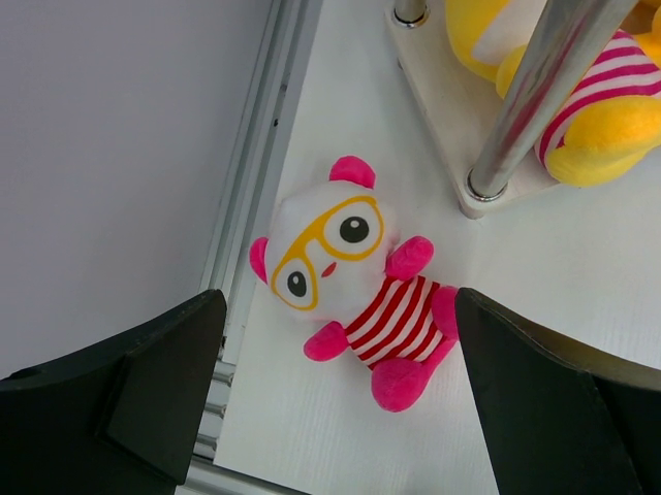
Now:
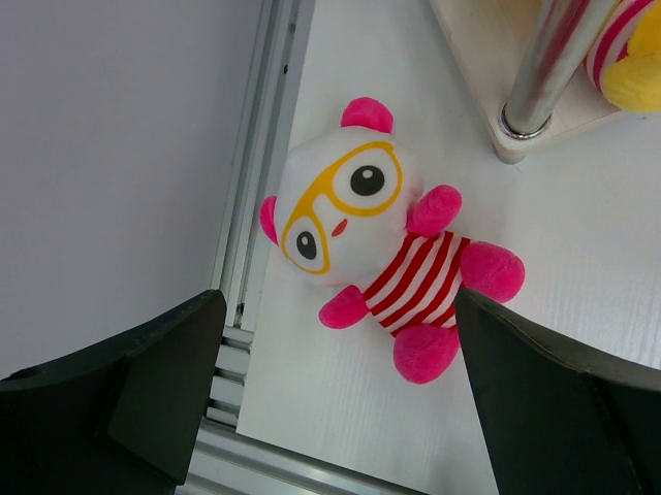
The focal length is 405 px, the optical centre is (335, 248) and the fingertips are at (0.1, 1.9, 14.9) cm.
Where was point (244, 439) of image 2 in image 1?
[220, 471]
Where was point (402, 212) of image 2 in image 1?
[382, 258]
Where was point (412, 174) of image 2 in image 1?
[392, 226]
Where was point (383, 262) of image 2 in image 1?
[364, 302]
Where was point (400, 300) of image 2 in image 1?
[378, 336]
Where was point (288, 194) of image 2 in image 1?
[282, 237]
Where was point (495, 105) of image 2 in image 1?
[462, 171]
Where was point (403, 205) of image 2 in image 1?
[383, 252]
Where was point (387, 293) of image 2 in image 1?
[367, 329]
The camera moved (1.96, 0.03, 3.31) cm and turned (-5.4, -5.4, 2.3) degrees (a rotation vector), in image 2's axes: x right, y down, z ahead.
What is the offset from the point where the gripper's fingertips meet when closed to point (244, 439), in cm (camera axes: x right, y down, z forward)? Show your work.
Same point in image 1: (220, 471)
Lens distortion: small
Without the rotation = (220, 471) rotated by (5.4, 5.4, -2.3) degrees = (272, 423)
Disparity in x = 272 - 244 = 28 px
Pixels from centre = 272 - 335 = -63 px
Depth = (focal length · move right - pixels from centre · move ahead) / disparity = (405 · 1.96 - (-63) · 3.31) / 28 = (793.8 - (-208.53)) / 28 = 1002.33 / 28 = 35.8 cm
Right of the camera ≈ -8.2 cm
Down from the camera ≈ 17.1 cm
Offset = (right, down, depth) - fingertips = (-8.2, 17.1, 35.8) - (0.1, 1.9, 14.9) = (-8.3, 15.2, 20.9) cm
Between the fingers? no
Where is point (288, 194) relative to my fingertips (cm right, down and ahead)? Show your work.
Same point in image 1: (282, 237)
Lens distortion: small
Without the rotation = (282, 237) rotated by (5.4, 5.4, -2.3) degrees = (319, 200)
Disparity in x = 319 - 288 = 31 px
Pixels from centre = 319 - 335 = -16 px
Depth = (focal length · move right - pixels from centre · move ahead) / disparity = (405 · 1.96 - (-16) · 3.31) / 31 = (793.8 - (-52.96)) / 31 = 846.76 / 31 = 27.3 cm
Right of the camera = (x - centre x) · depth / focal length = (288 - 335) · 27.3 / 405 = -3.2 cm
Down from the camera = (y - centre y) · depth / focal length = (194 - 248) · 27.3 / 405 = -3.6 cm
Offset = (right, down, depth) - fingertips = (-3.2, -3.6, 27.3) - (0.1, 1.9, 14.9) = (-3.3, -5.5, 12.4) cm
Between the fingers? no
